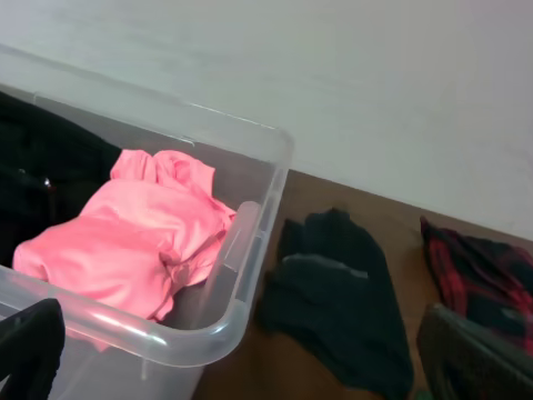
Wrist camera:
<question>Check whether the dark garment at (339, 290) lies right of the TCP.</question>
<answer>yes</answer>
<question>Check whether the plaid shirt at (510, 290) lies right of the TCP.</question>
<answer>yes</answer>
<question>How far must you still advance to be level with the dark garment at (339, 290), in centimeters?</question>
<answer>19.1</answer>
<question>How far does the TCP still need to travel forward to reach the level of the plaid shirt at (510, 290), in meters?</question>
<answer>0.242</answer>
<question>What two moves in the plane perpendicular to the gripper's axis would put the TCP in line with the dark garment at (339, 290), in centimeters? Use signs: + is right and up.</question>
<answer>[8.9, -14.0]</answer>
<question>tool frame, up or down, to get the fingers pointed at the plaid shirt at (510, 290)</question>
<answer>down</answer>
